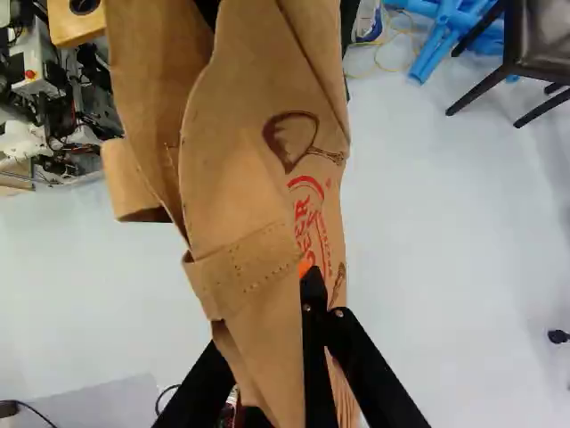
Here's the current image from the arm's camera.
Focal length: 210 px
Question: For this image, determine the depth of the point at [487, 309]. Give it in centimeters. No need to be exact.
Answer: 116

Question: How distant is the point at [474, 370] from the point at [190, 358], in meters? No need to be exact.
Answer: 1.56

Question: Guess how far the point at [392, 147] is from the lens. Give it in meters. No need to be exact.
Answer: 1.22

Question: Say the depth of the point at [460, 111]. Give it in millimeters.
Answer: 1226

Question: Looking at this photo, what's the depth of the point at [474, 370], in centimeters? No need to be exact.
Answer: 114

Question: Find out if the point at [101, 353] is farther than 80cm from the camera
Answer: yep

